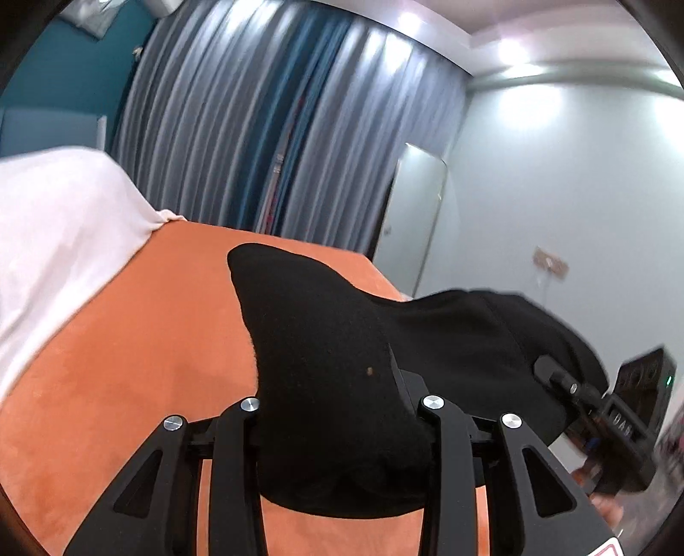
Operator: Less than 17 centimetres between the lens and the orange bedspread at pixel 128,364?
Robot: no
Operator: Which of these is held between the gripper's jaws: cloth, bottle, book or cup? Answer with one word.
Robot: Cloth
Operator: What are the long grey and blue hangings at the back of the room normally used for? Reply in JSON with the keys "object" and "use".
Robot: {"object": "curtains", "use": "covering a window or opening to block light and give privacy"}
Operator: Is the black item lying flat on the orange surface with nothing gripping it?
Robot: No, the gripper is holding it.
